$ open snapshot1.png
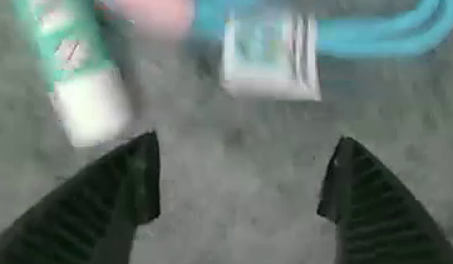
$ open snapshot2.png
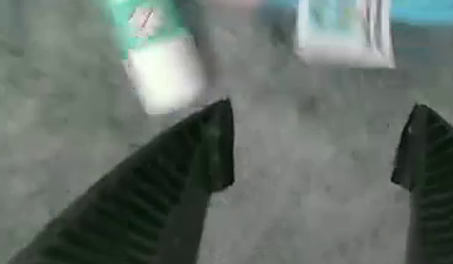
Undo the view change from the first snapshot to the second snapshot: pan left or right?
Right.
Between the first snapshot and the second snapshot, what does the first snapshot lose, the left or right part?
Left.
